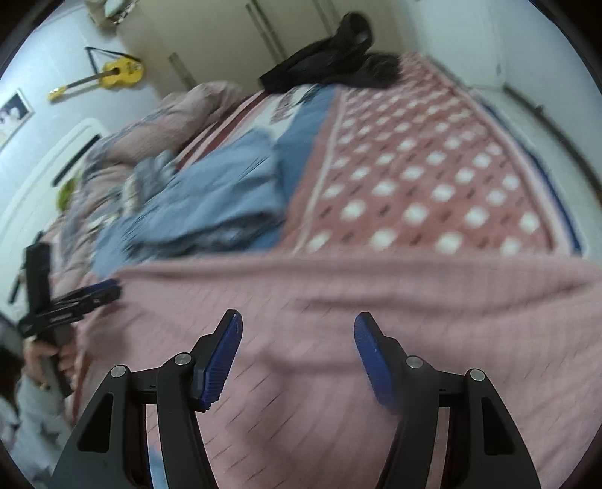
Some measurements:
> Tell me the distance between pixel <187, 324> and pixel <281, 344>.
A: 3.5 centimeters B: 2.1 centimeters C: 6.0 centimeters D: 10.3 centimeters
D: 10.3 centimeters
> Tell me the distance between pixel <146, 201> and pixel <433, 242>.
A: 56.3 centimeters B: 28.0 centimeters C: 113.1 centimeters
A: 56.3 centimeters
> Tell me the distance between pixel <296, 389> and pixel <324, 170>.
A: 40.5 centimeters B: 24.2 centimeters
B: 24.2 centimeters
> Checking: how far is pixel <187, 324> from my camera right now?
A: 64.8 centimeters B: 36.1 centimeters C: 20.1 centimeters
C: 20.1 centimeters
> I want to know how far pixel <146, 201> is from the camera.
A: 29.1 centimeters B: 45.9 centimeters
B: 45.9 centimeters
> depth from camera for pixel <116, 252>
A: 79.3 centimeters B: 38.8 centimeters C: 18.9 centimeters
B: 38.8 centimeters
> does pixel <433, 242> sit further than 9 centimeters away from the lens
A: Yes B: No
A: Yes
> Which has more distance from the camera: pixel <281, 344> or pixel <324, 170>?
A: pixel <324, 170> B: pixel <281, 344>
A: pixel <324, 170>
